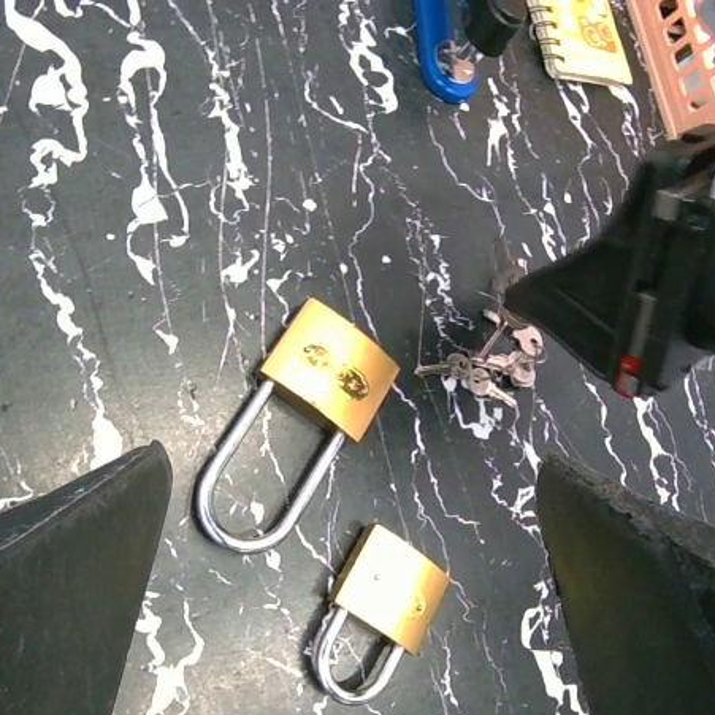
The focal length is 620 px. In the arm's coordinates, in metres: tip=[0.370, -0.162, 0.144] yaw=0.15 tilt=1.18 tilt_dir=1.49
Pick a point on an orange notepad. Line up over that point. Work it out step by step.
Orange notepad: pixel (577, 29)
Going straight down, the gripper lands at: (209, 495)
Error right in the picture ≈ 0.233 m
Error up in the picture ≈ 0.329 m
Picture right, in the arm's axes = (cos(yaw), sin(yaw)) = (cos(0.15), sin(0.15)) = (0.989, 0.149)
Picture up, in the arm's axes = (-sin(yaw), cos(yaw)) = (-0.149, 0.989)
Move = error right * picture right + error up * picture up = 0.233 * (0.989, 0.149) + 0.329 * (-0.149, 0.989) = (0.181, 0.360) m
New position = tip + move = (0.370, -0.162) + (0.181, 0.360) = (0.551, 0.198) m
Length of the move = sqrt(0.181^2 + 0.360^2) = 0.403 m
Lined up before the move (within 0.02 m)? 0.403 >= 0.02, so no
